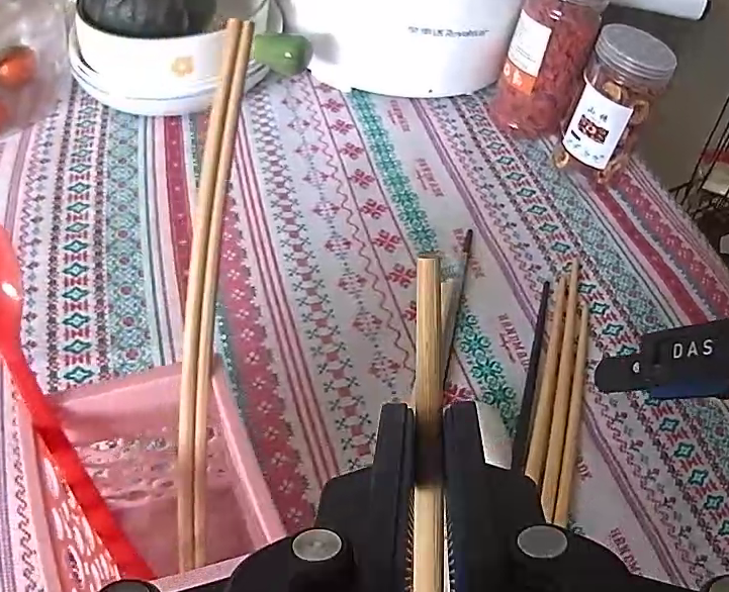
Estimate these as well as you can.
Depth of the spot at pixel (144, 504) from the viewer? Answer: 26.8 centimetres
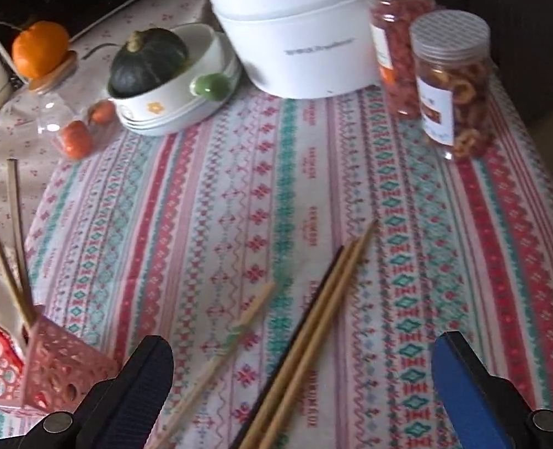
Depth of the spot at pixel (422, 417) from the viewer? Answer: 22.0 centimetres
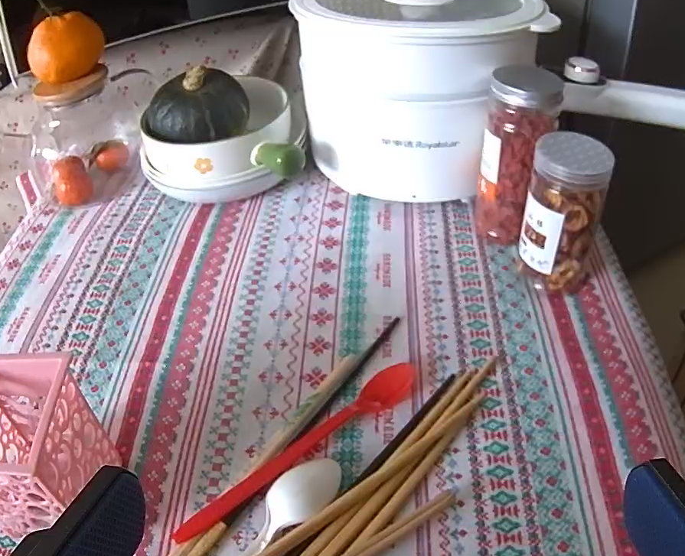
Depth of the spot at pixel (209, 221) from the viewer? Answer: 52.7 centimetres
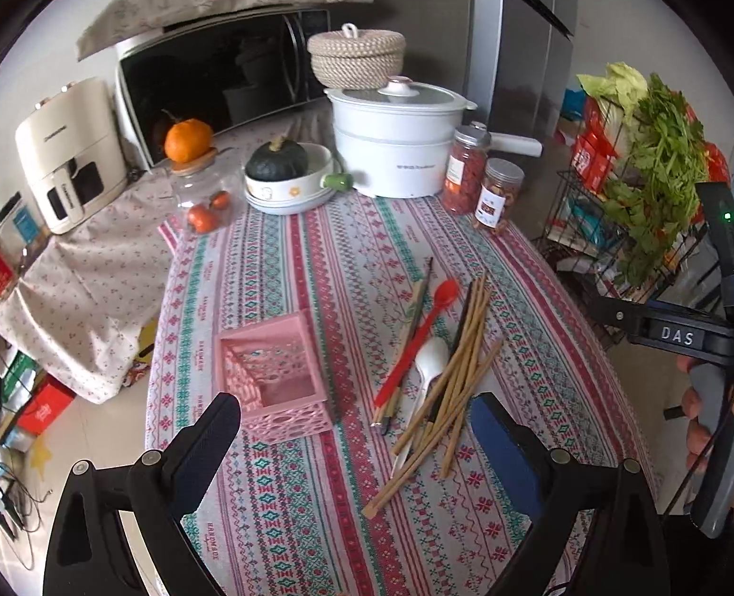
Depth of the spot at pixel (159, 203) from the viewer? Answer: 49.5 centimetres
